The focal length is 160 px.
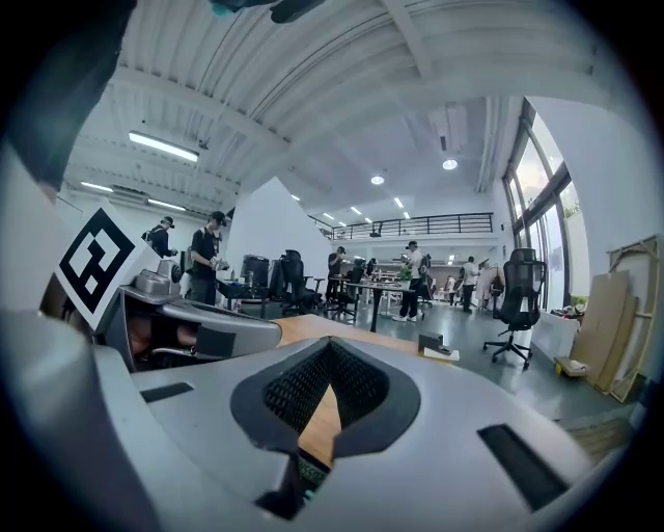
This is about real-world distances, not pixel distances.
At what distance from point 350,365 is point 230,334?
0.083 meters

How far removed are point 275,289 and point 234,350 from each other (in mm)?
3899

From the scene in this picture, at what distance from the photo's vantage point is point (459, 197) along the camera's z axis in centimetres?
463.8

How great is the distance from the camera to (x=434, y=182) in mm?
4949

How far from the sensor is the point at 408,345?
724mm

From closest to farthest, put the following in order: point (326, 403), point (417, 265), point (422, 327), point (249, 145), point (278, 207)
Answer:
point (326, 403) < point (249, 145) < point (422, 327) < point (417, 265) < point (278, 207)

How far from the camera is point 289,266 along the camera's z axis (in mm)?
2252

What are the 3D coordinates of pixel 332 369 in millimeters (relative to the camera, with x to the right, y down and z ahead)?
(0, 74, 96)

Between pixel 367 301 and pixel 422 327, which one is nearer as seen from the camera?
pixel 422 327

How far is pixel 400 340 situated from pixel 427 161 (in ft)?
19.762

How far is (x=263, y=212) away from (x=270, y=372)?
407.5 centimetres

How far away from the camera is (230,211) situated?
4.146 m

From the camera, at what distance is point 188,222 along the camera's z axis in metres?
3.908

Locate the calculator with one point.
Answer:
(302, 475)

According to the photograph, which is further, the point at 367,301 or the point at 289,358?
the point at 367,301

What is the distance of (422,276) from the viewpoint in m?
2.783

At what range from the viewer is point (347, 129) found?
4.714ft

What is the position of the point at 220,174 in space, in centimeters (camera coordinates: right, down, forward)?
(-234.3, -185.2, 261.1)
